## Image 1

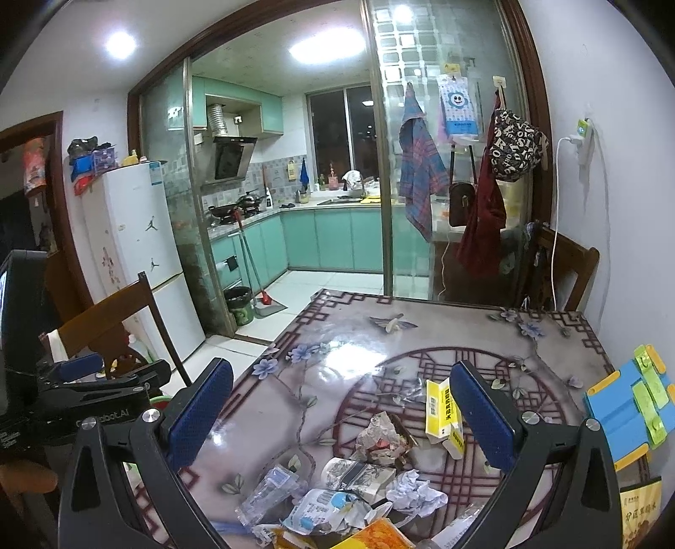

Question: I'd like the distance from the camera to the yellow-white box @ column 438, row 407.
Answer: The yellow-white box @ column 438, row 407 sits about 1.2 ft away.

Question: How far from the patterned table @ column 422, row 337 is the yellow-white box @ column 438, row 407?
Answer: That's roughly 0.8 ft.

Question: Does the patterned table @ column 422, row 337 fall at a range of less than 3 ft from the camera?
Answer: Yes

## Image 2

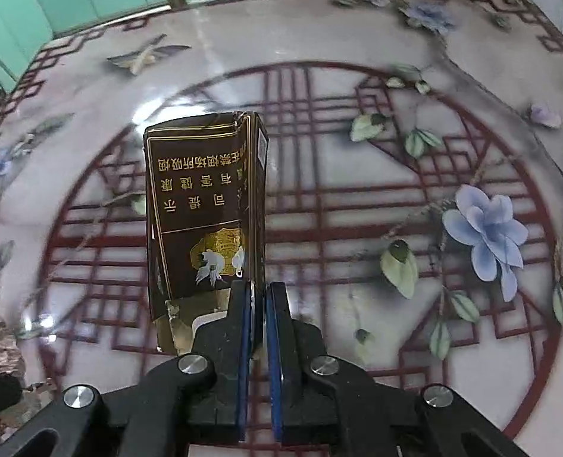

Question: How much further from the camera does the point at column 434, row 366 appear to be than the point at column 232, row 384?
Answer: The point at column 434, row 366 is 0.4 ft farther back.

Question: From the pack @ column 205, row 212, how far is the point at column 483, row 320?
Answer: Around 0.7 ft.

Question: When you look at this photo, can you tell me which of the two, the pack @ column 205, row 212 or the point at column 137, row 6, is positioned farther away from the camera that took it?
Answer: Farther: the point at column 137, row 6

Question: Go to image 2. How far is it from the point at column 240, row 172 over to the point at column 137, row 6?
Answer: Best guess: 8.9 ft.

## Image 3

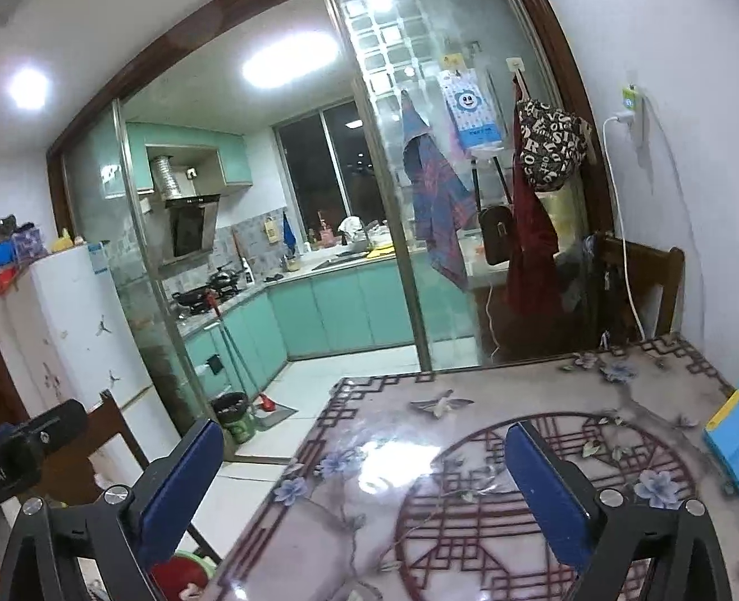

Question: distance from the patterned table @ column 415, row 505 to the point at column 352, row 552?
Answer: It's about 0.4 ft.

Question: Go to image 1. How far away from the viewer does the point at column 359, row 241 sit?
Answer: Somewhere near 9.1 ft.

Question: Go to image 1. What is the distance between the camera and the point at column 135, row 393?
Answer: The depth is 0.3 ft.

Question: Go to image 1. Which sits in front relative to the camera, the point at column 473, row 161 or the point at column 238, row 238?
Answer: The point at column 473, row 161 is closer.

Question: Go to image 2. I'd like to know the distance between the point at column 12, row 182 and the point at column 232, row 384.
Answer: The distance is about 1.3 ft.

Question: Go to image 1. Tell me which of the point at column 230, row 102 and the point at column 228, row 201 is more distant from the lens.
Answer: The point at column 228, row 201, I'd say.

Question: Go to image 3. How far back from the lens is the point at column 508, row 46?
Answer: The point at column 508, row 46 sits about 3.1 ft away.

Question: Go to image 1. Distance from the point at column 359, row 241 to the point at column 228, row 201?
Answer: Looks like 5.2 ft.

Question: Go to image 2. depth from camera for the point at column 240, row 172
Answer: About 0.4 ft from the camera.

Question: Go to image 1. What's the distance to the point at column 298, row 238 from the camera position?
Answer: About 9.8 ft from the camera.

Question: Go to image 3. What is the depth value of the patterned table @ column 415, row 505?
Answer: Roughly 1.4 ft from the viewpoint.

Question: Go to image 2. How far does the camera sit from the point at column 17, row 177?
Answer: Roughly 1.1 ft from the viewpoint.

